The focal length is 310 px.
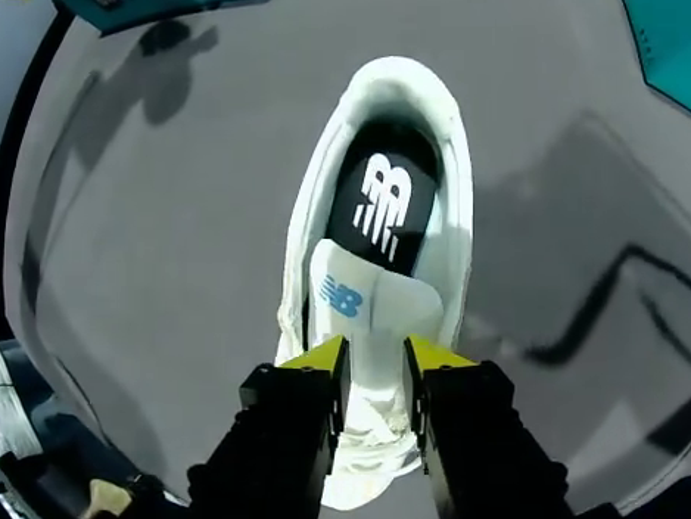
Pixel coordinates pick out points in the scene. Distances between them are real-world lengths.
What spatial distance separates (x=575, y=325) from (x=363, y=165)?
0.202m

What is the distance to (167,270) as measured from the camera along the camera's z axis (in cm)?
25.9

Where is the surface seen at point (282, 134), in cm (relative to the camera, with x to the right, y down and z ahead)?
(-5.3, -9.9, 23.4)

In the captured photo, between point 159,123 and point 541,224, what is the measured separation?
1.196 ft

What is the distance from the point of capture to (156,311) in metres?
0.263

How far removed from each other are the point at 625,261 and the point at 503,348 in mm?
130

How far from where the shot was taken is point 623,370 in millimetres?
180

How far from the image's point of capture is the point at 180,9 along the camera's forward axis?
260 millimetres

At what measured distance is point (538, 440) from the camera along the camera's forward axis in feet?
0.648

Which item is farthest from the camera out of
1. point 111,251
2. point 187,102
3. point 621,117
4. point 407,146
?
point 111,251

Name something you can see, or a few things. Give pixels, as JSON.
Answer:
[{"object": "shoe tongue", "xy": [363, 304]}, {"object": "dark insole", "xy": [385, 204]}]

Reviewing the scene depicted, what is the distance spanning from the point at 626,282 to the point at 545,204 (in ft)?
0.347

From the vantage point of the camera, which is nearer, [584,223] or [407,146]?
[407,146]

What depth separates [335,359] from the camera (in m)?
0.094

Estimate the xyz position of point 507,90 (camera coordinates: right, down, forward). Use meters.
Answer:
(0.128, -0.133, 0.198)

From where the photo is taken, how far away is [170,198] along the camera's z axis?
10.12 inches

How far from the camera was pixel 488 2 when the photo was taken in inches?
7.68

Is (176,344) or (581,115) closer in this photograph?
(581,115)
